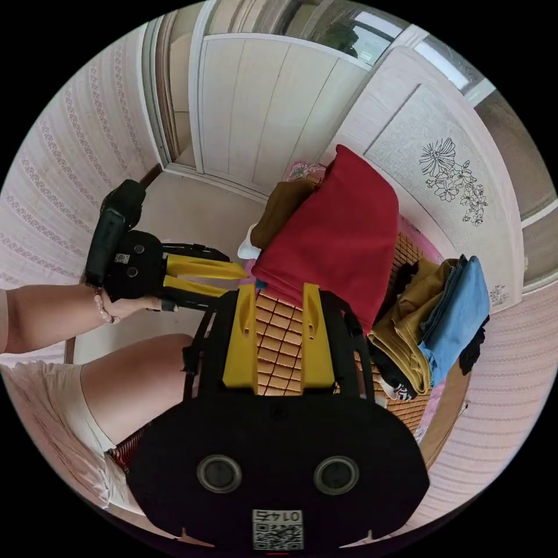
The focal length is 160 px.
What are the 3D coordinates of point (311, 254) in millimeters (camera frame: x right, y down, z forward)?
(56, -54, 285)

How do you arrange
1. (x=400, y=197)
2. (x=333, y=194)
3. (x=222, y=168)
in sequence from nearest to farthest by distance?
(x=333, y=194)
(x=400, y=197)
(x=222, y=168)

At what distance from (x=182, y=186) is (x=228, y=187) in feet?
1.131

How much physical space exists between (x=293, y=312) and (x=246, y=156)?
88.4 cm

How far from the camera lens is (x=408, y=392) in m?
0.300

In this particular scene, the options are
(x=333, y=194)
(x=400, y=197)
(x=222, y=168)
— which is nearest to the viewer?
(x=333, y=194)

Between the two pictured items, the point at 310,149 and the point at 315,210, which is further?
the point at 310,149

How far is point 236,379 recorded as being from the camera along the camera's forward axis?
0.195 ft

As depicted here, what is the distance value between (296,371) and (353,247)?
27.0 centimetres

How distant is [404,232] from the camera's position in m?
0.528

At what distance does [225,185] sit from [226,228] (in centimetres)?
33.2

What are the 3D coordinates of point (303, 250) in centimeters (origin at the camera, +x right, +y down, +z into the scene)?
(4.1, -6.0, 28.2)

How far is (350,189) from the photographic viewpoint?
0.278 metres

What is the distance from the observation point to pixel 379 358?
0.342m

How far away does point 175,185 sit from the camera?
88.5 cm

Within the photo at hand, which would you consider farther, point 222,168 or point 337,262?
point 222,168

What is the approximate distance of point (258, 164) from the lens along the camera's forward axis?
0.758 metres

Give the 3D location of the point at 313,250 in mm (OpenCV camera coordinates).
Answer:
(60, -62, 284)

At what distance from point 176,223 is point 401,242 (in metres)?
1.163

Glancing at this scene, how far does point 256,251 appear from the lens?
0.327 metres

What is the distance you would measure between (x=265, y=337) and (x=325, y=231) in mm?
233

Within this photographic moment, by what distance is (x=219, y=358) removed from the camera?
0.066m

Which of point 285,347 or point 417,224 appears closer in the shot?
point 285,347
